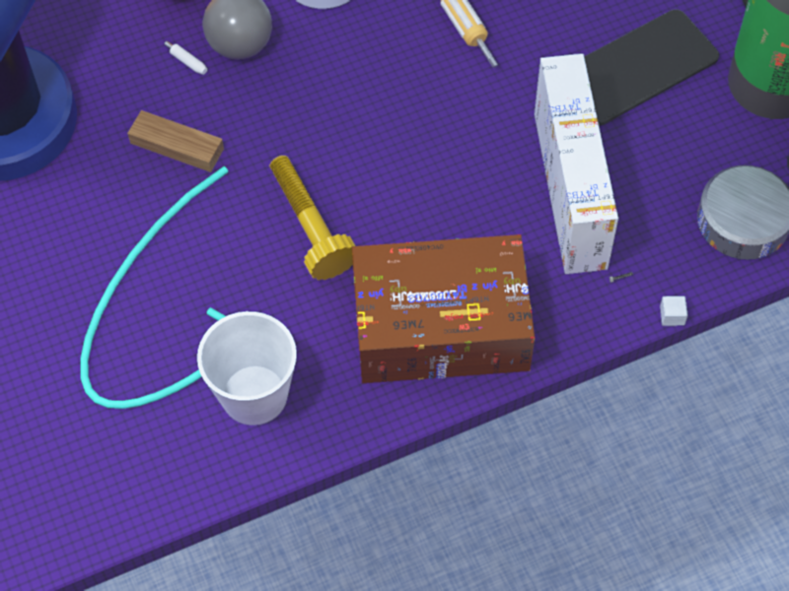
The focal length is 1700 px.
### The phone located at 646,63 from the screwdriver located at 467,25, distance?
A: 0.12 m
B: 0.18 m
B

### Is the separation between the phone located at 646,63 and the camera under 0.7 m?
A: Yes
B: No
B

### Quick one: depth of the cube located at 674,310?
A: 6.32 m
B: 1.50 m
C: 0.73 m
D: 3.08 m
B

